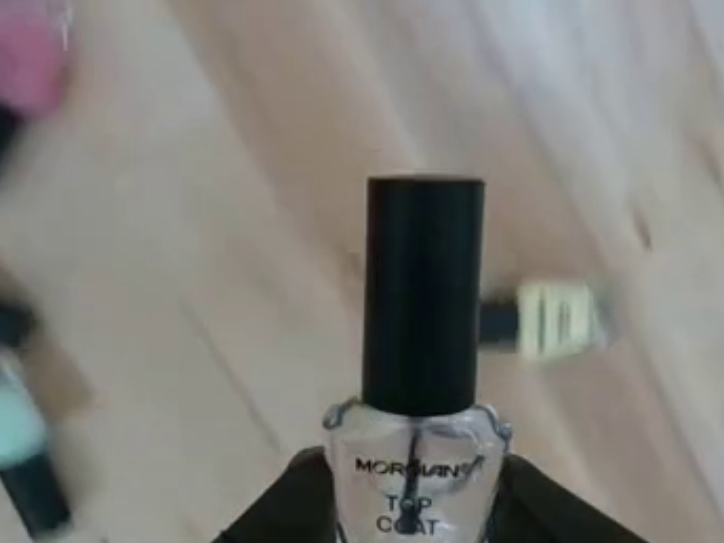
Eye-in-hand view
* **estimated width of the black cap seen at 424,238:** 0.015 m
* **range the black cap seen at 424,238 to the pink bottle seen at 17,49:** 0.158 m
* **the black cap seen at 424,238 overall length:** 0.033 m
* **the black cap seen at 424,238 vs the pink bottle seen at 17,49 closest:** the black cap
